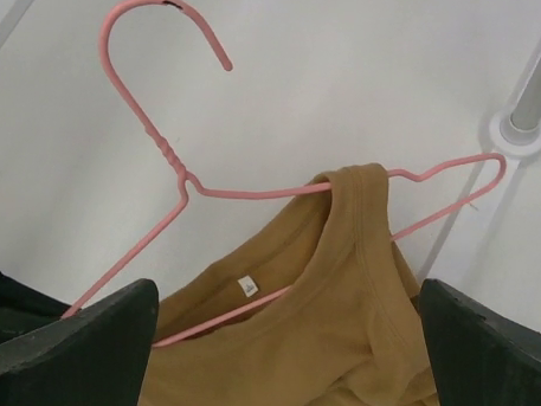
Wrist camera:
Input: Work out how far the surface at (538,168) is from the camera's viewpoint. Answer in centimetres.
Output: 43.6 cm.
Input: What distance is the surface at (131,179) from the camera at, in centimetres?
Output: 51.1 cm.
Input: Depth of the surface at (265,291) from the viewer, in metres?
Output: 0.348 m.
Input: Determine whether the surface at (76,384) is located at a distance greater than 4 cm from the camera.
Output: Yep.
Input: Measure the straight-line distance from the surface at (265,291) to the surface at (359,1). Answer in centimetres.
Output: 37.0 cm.
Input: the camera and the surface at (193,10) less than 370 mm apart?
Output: Nope.
